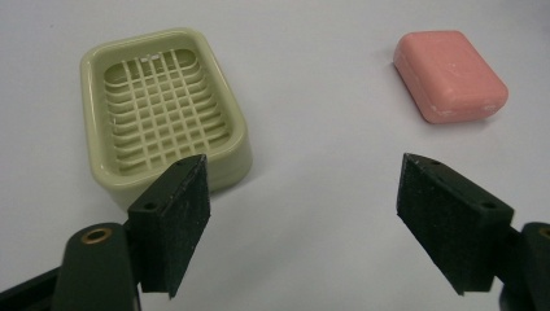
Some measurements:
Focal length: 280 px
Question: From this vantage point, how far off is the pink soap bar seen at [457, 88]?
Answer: 19.0 cm

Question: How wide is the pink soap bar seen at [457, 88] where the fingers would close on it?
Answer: 8.2 cm

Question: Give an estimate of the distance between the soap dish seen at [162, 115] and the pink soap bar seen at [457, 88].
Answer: 19.8 cm

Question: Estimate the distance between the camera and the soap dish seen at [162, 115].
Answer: 18.3 cm

